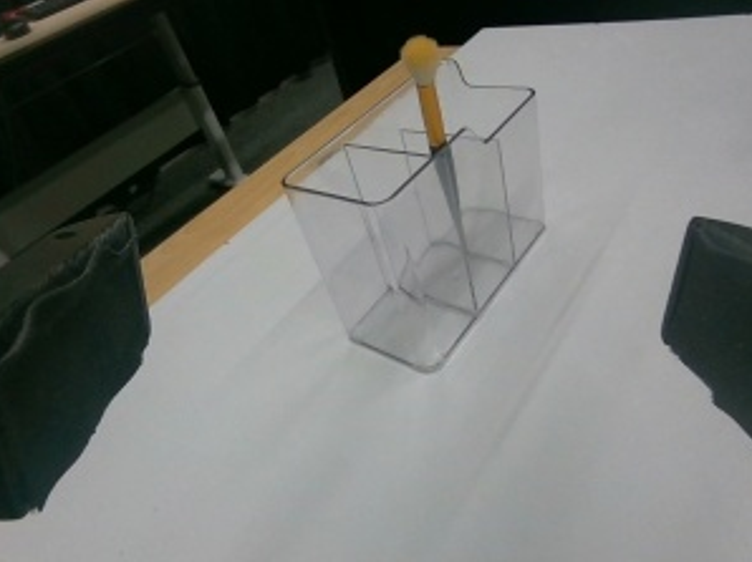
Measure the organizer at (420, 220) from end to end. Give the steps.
Real size ≈ 13.4 cm
Edges: (330, 296), (536, 137)
Size in pixels = √((536 − 330)² + (296 − 137)²) = 260 px
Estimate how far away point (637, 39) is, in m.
0.50
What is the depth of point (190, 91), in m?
1.77
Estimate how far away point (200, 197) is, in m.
2.01
